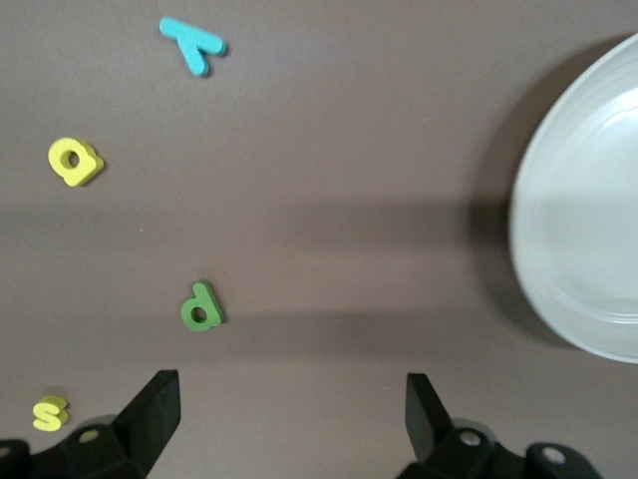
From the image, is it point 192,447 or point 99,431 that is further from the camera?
point 192,447

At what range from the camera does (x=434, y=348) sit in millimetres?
265

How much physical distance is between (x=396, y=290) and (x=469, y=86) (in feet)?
0.43

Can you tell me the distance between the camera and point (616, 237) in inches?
9.32

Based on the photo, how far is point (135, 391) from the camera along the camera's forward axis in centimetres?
27.9

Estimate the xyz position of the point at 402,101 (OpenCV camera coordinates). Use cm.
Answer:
(4.7, -8.1, 22.3)

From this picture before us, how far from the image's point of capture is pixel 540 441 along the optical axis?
29.0cm

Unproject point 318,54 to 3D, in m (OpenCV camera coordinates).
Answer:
(-0.002, -0.106, 0.217)

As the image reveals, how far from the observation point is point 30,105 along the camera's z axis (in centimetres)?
22.7

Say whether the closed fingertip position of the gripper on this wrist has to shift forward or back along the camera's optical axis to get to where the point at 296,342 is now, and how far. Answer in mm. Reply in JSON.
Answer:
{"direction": "forward", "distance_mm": 102}

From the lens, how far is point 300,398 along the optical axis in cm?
27.8

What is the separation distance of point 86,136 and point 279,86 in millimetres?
121

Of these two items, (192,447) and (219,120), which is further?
(192,447)

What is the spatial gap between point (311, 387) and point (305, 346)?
0.03 meters

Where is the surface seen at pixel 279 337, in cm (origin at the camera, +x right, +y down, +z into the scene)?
(-2.9, 6.6, 26.5)

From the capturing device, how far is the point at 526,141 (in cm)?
22.7

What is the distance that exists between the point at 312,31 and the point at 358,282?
152mm

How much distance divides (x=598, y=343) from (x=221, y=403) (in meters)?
0.26

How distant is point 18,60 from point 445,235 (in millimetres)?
272

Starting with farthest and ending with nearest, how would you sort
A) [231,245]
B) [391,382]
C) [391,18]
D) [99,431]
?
[391,382] → [231,245] → [391,18] → [99,431]

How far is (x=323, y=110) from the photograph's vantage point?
22.5 cm

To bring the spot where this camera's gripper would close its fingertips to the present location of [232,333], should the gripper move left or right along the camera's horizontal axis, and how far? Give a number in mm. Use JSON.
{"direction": "left", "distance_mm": 50}

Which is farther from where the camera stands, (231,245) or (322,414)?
(322,414)

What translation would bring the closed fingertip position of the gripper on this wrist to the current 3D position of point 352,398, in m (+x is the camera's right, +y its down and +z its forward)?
(0.033, 0.054, 0.113)

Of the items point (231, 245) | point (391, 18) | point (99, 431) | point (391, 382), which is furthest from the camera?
point (391, 382)

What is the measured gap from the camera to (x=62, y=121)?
0.750 ft

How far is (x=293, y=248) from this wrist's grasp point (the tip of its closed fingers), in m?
0.10
